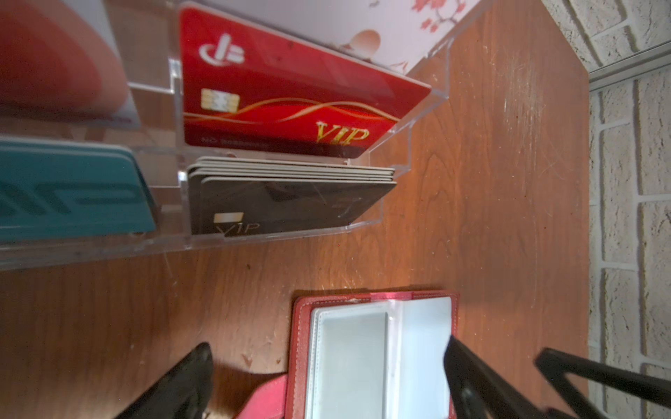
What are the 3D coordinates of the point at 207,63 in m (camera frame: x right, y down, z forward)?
(-0.032, -0.039, 0.063)

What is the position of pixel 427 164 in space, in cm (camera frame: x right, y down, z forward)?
(8.7, -4.4, 20.9)

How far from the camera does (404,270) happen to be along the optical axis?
0.191 m

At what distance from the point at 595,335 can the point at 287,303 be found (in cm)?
65.7

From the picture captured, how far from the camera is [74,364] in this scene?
0.306ft

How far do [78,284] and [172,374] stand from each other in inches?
2.31

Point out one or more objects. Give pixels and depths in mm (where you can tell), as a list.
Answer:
- clear tray [399,170]
- red VIP card [290,101]: 83 mm
- teal card [72,189]: 67 mm

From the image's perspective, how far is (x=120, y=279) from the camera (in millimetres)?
101

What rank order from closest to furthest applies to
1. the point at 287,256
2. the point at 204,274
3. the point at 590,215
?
1. the point at 204,274
2. the point at 287,256
3. the point at 590,215

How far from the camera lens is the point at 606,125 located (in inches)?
19.32

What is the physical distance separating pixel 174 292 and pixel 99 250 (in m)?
0.033

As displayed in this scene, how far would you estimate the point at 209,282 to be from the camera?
0.119 m

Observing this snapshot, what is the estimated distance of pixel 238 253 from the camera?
127 millimetres

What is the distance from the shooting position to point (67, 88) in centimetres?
6.1

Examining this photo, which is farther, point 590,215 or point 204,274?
point 590,215

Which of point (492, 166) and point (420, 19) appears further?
point (492, 166)

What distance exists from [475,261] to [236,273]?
0.235 m

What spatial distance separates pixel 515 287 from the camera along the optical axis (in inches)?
11.45
